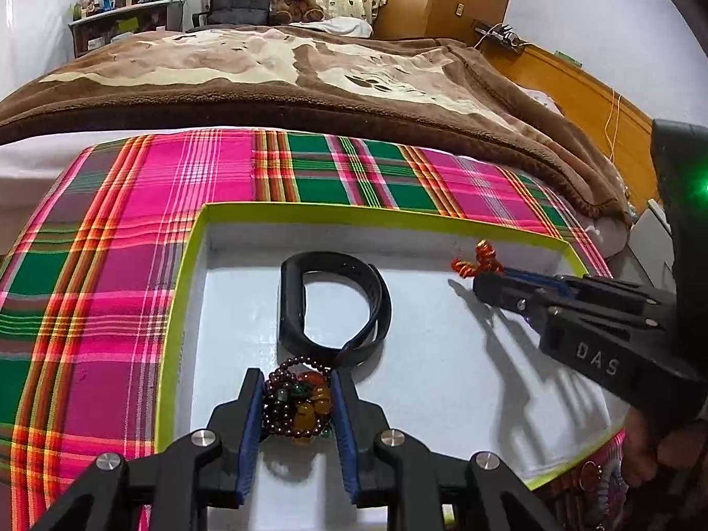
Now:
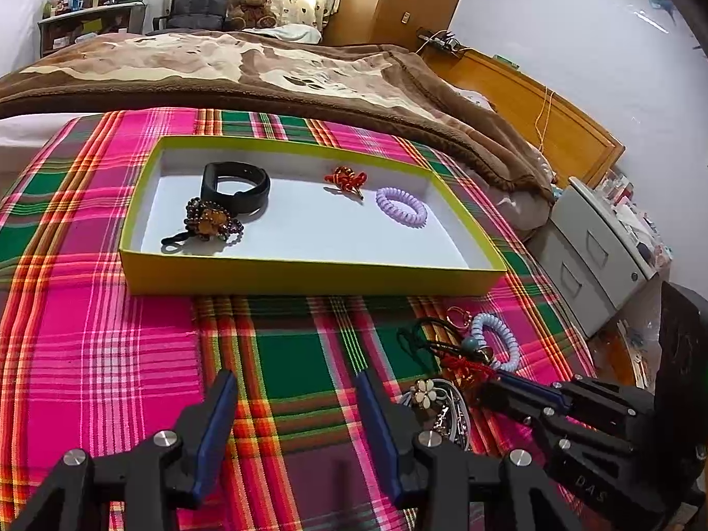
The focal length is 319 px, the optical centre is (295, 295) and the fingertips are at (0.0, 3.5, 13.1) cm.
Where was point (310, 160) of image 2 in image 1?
[430, 233]
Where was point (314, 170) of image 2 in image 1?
[434, 249]
